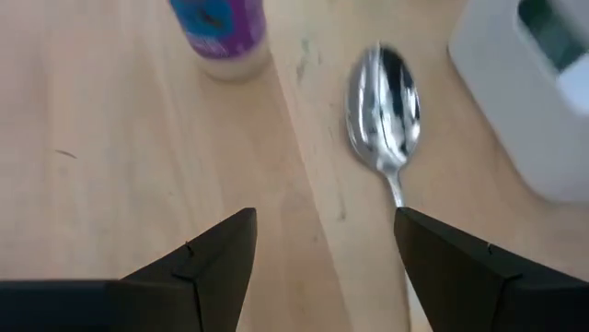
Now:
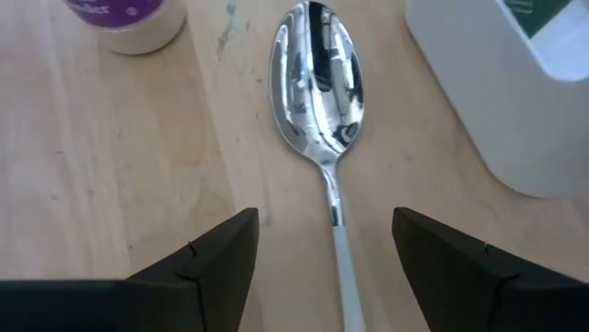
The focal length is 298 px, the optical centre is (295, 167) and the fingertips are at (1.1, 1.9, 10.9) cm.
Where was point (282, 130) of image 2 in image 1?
[355, 146]
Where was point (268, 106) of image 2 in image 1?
[341, 126]
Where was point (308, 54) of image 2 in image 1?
[381, 90]
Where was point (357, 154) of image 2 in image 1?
[414, 167]
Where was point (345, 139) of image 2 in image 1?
[407, 154]
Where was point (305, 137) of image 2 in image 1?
[376, 153]
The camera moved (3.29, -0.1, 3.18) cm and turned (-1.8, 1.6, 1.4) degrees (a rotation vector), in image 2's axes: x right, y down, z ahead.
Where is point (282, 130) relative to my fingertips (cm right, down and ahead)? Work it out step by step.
Same point in image 1: (355, 146)
Lens distortion: small
Corrected for the turn = (355, 146) rotated by (1.8, -1.6, -1.4) degrees = (346, 135)
Shift in x = 346 − 282 = 64 px
Pixels from centre = 346 − 295 = 51 px
Depth = (focal length × move right − pixels from centre × move ahead) ÷ shift = (298 × 3.29 − 51 × 3.18) ÷ 64 = (980.42 − 162.18) ÷ 64 = 818.24 ÷ 64 = 12.8 cm
Right of the camera = (x − centre x) × depth ÷ focal length = (282 − 295) × 12.8 ÷ 298 = -0.6 cm
Down from the camera = (y − centre y) × depth ÷ focal length = (130 − 167) × 12.8 ÷ 298 = -1.6 cm
From the fingertips = (right, down, depth) − fingertips = (-0.6, -1.6, 12.8) − (1.1, 1.9, 10.9) = (-1.7, -3.5, 1.9) cm
If I closed now, would that point be between the fingertips? no
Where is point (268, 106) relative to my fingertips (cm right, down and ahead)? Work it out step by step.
Same point in image 1: (341, 126)
Lens distortion: small
Corrected for the turn = (341, 126) rotated by (1.8, -1.6, -1.4) degrees = (332, 116)
Shift in x = 332 − 268 = 64 px
Pixels from centre = 332 − 295 = 37 px
Depth = (focal length × move right − pixels from centre × move ahead) ÷ shift = (298 × 3.29 − 37 × 3.18) ÷ 64 = (980.42 − 117.66) ÷ 64 = 862.76 ÷ 64 = 13.5 cm
Right of the camera = (x − centre x) × depth ÷ focal length = (268 − 295) × 13.5 ÷ 298 = -1.2 cm
Down from the camera = (y − centre y) × depth ÷ focal length = (106 − 167) × 13.5 ÷ 298 = -2.8 cm
From the fingertips = (right, down, depth) − fingertips = (-1.2, -2.8, 13.5) − (1.1, 1.9, 10.9) = (-2.3, -4.7, 2.6) cm
If I closed now, would that point be between the fingertips? no
